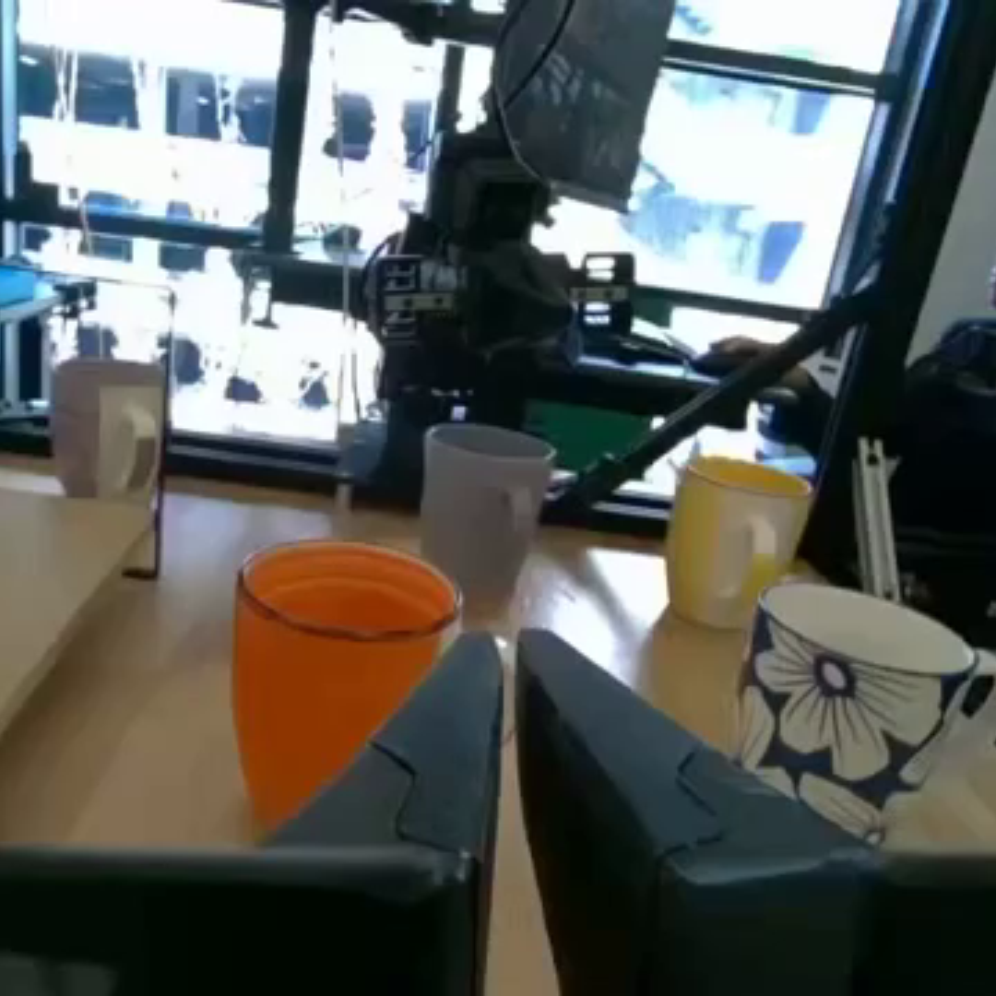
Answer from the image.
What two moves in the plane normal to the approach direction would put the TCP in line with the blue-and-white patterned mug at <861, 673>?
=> Slide 15.6 centimetres right and 11.8 centimetres down.
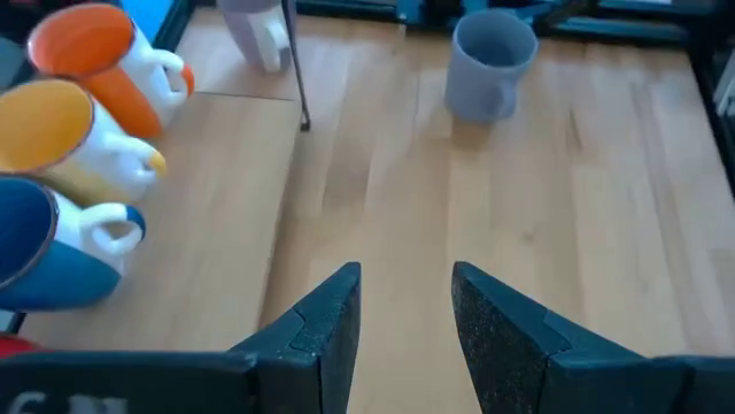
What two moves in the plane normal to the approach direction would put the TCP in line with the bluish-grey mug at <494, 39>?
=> Slide 12.9 centimetres right and 9.5 centimetres up.
